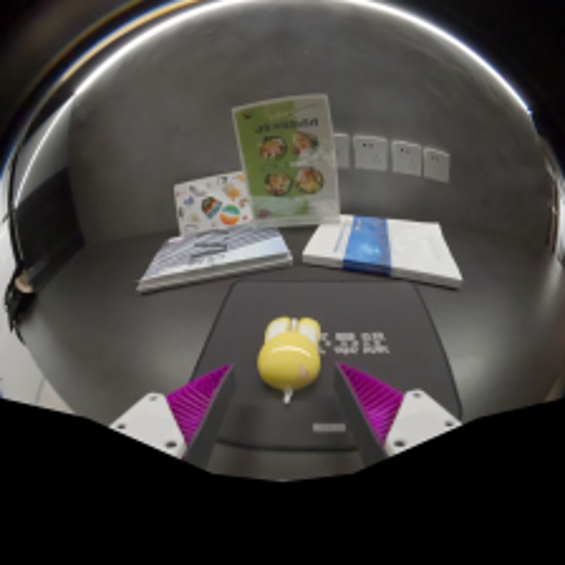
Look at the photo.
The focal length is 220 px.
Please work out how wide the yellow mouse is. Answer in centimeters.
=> 5.5 centimetres.
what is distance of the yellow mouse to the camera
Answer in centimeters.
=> 18.4 centimetres.
